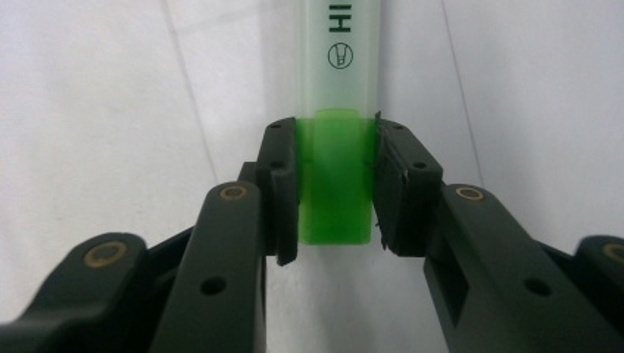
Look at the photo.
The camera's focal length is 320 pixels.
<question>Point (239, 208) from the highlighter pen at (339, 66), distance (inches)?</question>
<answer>about 1.9 in</answer>
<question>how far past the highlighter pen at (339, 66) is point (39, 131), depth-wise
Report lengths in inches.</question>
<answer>about 1.3 in</answer>
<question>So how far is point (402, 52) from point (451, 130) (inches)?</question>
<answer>about 1.3 in</answer>
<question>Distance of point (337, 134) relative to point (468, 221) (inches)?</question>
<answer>about 1.6 in</answer>
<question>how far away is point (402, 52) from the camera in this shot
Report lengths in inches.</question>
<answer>about 4.4 in</answer>
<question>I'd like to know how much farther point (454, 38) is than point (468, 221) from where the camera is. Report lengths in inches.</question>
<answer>about 1.7 in</answer>
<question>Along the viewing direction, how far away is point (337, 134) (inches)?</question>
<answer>about 3.4 in</answer>
